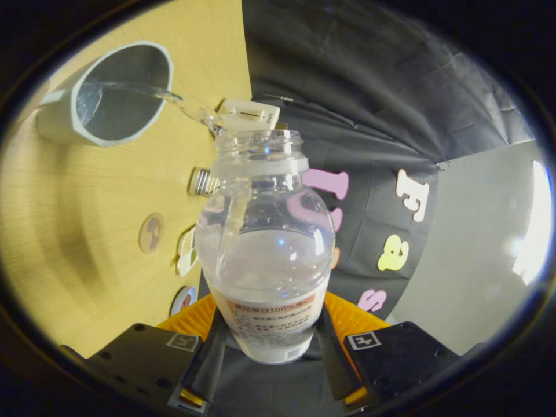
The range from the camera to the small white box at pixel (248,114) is 415 mm.
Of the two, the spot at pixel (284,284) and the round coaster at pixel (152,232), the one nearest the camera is the spot at pixel (284,284).
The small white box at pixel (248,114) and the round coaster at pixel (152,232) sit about 385 mm from each other.
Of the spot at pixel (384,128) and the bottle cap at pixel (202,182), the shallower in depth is the bottle cap at pixel (202,182).
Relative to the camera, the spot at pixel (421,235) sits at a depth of 984 mm.
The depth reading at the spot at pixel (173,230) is 426 mm.
